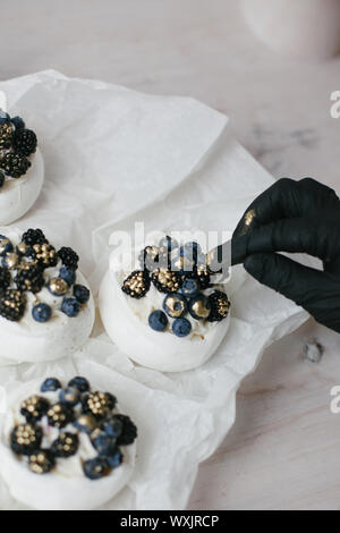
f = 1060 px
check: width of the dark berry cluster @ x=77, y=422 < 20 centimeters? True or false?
True.
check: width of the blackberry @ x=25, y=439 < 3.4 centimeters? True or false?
True.
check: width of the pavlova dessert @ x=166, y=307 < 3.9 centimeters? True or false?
False.
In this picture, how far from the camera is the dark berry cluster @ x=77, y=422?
Around 72.5 centimeters.
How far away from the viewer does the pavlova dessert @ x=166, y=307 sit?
Around 78.0 centimeters.
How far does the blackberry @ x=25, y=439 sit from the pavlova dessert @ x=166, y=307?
Around 14.4 centimeters.
